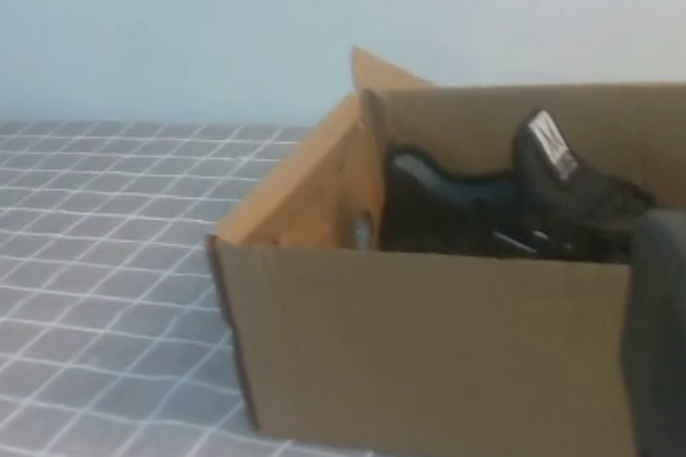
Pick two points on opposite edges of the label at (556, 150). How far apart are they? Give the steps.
Real span ≈ 4.1 cm
Edges: (535, 114), (571, 174)
Span in the image = √((571 - 535)² + (174 - 114)²) = 70 px
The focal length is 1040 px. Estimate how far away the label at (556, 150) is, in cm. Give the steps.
Depth = focal length × real span / span in the image = 1040 × 4.1 / 70 = 60.9 cm
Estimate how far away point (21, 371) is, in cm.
67.4
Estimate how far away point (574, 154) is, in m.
0.617
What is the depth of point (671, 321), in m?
0.102
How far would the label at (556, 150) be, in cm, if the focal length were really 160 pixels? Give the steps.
Depth = focal length × real span / span in the image = 160 × 4.1 / 70 = 9.4 cm
